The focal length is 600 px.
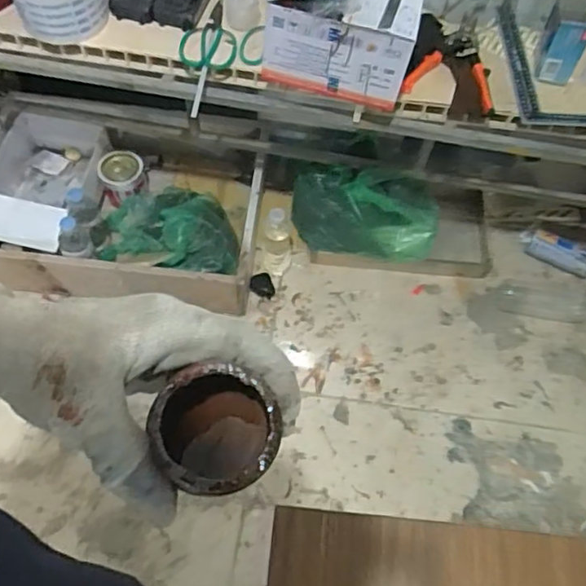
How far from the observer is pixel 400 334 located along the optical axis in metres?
1.313

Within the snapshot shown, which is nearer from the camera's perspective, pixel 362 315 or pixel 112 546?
pixel 112 546

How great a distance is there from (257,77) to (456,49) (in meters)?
0.335

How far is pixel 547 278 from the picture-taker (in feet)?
4.432

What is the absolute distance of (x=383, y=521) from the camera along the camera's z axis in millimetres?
384

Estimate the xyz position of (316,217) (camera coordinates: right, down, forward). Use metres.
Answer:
(0.052, -0.164, 1.295)

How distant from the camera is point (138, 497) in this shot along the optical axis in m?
0.248

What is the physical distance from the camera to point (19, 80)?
1.380 metres

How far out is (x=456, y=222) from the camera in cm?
140.6

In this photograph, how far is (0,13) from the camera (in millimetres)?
976

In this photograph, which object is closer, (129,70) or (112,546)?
(129,70)

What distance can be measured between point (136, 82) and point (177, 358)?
884 mm

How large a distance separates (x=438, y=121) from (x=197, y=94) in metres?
0.409

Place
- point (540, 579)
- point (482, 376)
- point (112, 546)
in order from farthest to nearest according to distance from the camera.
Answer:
point (482, 376)
point (112, 546)
point (540, 579)

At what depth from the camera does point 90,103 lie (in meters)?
1.373

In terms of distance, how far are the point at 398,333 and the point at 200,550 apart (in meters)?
0.581

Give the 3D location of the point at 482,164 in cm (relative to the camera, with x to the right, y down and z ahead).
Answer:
(44.3, -30.2, 138.8)

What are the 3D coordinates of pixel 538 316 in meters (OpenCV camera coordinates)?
(0.542, 0.052, 1.319)

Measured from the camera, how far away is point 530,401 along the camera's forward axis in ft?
4.033

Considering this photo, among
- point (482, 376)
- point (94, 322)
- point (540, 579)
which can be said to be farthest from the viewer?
point (482, 376)

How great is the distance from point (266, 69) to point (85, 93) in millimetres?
631

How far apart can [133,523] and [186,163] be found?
80.9cm
